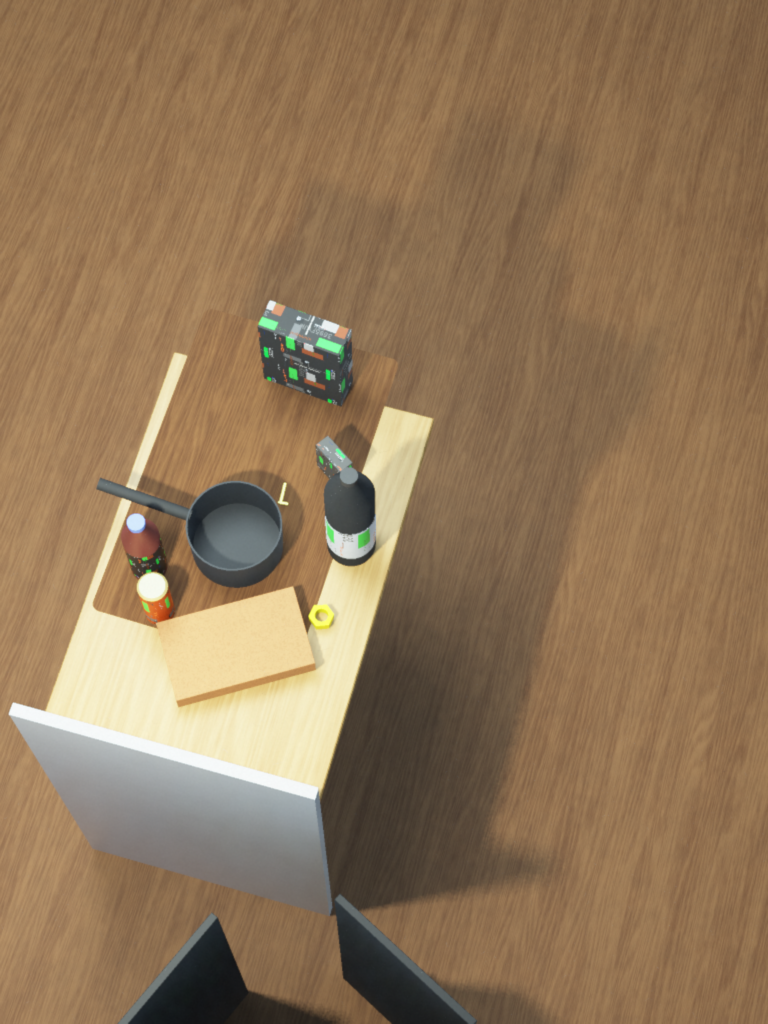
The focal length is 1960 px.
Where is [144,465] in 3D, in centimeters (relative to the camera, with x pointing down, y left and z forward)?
(-8.5, 43.9, 359.5)

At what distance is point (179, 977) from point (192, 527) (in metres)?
0.782

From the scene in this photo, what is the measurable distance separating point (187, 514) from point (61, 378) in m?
1.244

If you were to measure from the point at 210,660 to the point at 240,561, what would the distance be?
8.12 inches

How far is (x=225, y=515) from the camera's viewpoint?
355.3 cm

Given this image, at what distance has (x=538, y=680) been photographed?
4312 millimetres

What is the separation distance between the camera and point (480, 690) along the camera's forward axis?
4.304 m

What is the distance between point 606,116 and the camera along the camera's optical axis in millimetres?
4864

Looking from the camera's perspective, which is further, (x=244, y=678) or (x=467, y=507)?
(x=467, y=507)

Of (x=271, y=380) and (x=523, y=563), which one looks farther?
(x=523, y=563)

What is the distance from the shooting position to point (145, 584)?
336.4 cm

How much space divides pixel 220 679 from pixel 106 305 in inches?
60.35

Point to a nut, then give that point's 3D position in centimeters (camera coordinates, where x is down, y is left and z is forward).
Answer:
[321, 610], at (17.5, 11.1, 347.7)

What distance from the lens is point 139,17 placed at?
497.3 centimetres

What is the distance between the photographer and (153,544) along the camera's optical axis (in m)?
3.374

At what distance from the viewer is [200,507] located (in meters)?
3.502

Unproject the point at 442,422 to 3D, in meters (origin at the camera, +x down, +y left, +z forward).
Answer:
(-0.207, -0.136, 4.548)

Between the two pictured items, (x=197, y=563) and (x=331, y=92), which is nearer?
(x=197, y=563)
